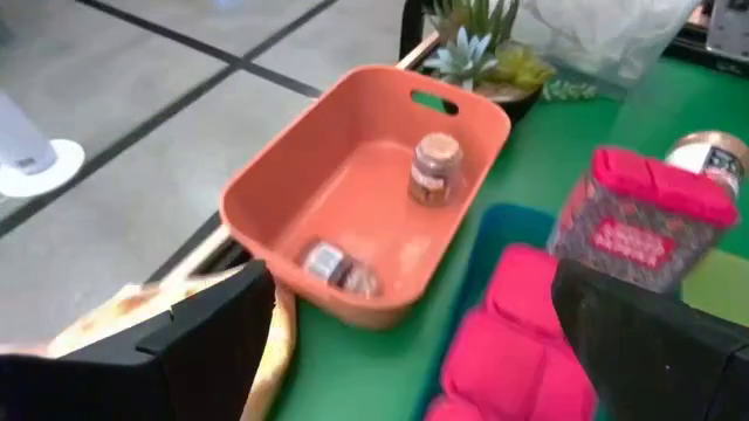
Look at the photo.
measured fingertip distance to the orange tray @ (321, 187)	24.2 cm.
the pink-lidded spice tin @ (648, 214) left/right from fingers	Right 12.8 cm.
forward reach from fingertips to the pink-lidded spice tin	8.5 cm.
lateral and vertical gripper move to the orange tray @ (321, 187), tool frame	Left 6.2 cm; down 3.8 cm.
